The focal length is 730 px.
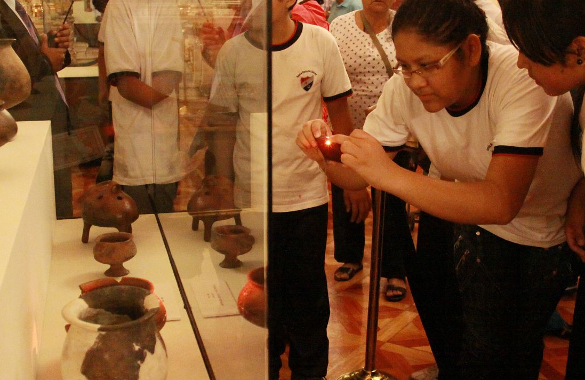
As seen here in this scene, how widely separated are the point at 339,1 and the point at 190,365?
4767 millimetres

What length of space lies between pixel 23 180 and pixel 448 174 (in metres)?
1.17

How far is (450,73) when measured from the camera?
178cm

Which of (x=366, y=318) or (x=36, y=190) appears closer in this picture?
(x=36, y=190)

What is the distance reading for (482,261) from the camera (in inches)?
78.0

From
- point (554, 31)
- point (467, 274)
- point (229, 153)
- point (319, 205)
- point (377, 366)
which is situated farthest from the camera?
point (377, 366)

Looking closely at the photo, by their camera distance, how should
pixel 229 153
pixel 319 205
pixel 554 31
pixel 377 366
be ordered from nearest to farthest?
pixel 554 31 → pixel 229 153 → pixel 319 205 → pixel 377 366

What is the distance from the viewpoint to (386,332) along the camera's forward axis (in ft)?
11.0

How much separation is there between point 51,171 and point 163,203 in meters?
0.46

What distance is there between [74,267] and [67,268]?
2 cm

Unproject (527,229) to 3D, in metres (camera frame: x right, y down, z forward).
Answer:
(0.61, 0.10, 1.92)

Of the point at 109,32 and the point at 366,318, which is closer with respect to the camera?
the point at 109,32

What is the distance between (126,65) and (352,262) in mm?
1797

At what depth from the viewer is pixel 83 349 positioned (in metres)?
1.38

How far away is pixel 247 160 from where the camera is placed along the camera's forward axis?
4.89ft

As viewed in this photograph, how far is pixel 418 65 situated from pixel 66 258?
157 cm

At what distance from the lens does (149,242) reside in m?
2.89

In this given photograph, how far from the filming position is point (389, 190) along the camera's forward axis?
1790 mm

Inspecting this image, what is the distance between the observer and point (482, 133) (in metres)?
1.88

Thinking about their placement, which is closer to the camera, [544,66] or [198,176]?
[544,66]

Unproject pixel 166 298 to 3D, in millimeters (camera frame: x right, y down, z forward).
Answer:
(-392, 335, 2296)

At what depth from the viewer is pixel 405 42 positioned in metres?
1.75

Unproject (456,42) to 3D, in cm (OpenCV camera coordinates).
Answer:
(39, -36, 176)
